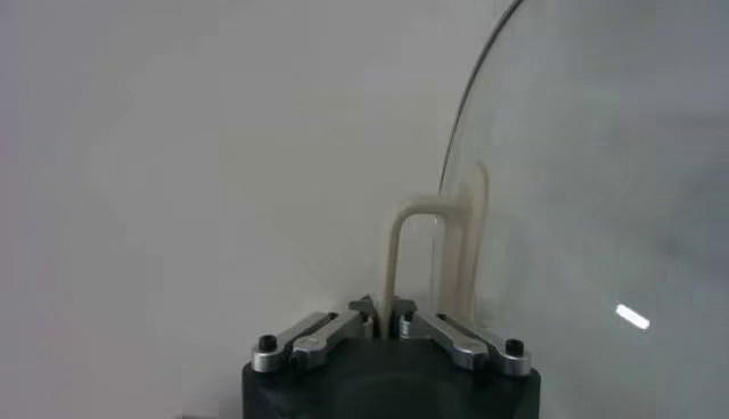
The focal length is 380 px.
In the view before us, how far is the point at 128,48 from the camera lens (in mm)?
448

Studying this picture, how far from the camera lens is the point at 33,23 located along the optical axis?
45.0 centimetres

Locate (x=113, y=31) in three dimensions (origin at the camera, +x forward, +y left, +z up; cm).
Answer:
(45.0, 30.7, 21.8)

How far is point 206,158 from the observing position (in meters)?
0.454

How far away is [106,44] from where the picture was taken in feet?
1.473

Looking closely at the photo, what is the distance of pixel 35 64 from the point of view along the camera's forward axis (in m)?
0.452

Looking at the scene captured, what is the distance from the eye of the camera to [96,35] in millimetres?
450

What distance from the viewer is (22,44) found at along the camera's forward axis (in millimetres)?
452

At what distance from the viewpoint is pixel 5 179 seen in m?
0.460

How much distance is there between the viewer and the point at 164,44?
0.447 metres
